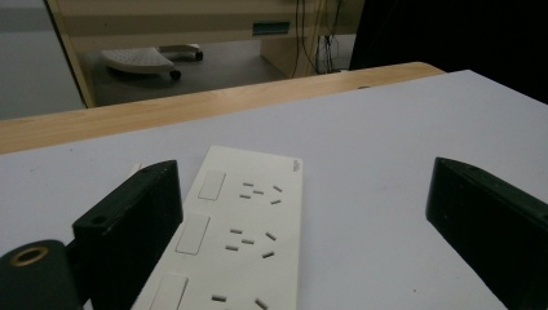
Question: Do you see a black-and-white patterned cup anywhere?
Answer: no

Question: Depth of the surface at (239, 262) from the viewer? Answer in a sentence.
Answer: The surface at (239, 262) has a depth from the camera of 17.1 cm.

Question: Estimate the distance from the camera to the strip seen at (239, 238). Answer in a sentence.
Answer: The strip seen at (239, 238) is at a depth of 18.4 cm.

